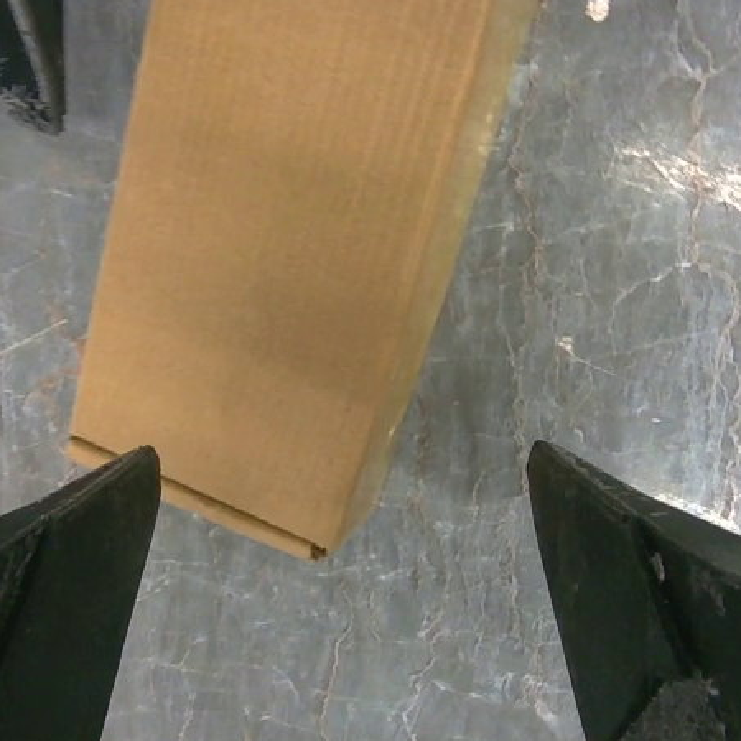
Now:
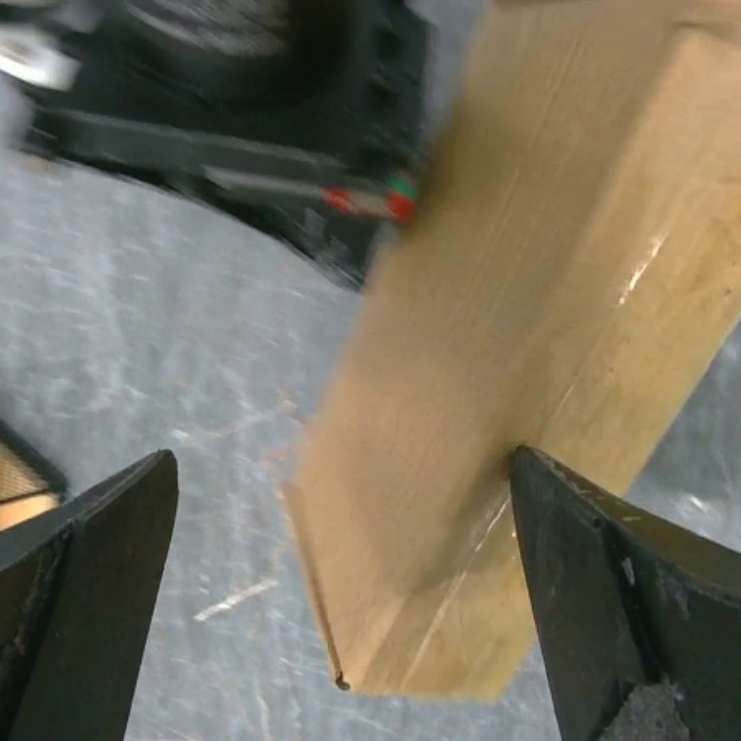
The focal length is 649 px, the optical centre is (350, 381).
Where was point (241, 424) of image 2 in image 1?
[5, 352]
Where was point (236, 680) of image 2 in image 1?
hidden
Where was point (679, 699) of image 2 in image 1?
on the gripper
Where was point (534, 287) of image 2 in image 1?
moved
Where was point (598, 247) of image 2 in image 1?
moved
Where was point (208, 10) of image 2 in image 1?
out of view
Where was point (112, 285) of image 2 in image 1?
out of view
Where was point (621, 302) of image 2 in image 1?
moved
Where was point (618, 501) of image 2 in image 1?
on the gripper
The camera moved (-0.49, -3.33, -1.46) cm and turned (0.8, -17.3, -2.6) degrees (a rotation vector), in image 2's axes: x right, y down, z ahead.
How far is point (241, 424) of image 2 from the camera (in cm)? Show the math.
Same point in image 1: (5, 352)
Lens distortion: small
Corrected for the turn = (5, 352) rotated by (-0.8, 17.3, 2.6) degrees = (229, 354)
Disparity in y = 354 − 424 = -70 px
Pixels from centre = 354 − 381 = -27 px
Depth = (focal length × move down − pixels from centre × move ahead) / disparity = (649 × (-3.33) − (-27) × (-1.46)) / (-70) = (-2161.17 − 39.42) / (-70) = -2200.59 / (-70) = 31.4 cm
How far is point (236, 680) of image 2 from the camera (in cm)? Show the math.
Same point in image 1: hidden, so can't triangulate
Depth by eye ≈ 33.6 cm
